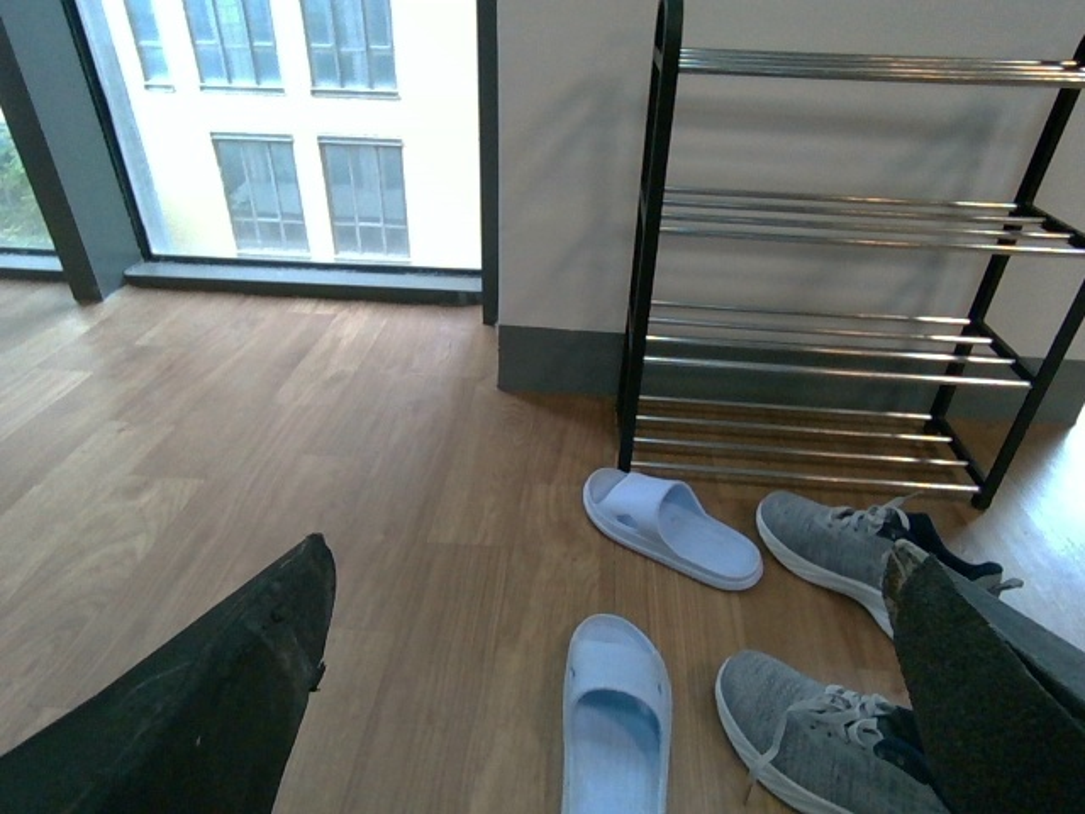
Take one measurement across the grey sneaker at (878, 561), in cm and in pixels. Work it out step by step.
Physical size ≈ 11.3 cm
Endpoints: (855, 597), (910, 514)
Size in pixels = √((910 - 855)² + (597 - 514)²) = 100 px
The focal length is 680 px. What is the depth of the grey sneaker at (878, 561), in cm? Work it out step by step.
Depth = focal length × physical size / size in pixels = 680 × 11.3 / 100 = 76.8 cm
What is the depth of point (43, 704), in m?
0.620
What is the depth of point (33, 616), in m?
0.712
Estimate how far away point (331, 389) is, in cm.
112.1
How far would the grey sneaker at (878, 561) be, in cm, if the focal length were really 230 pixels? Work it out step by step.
Depth = focal length × physical size / size in pixels = 230 × 11.3 / 100 = 26.0 cm
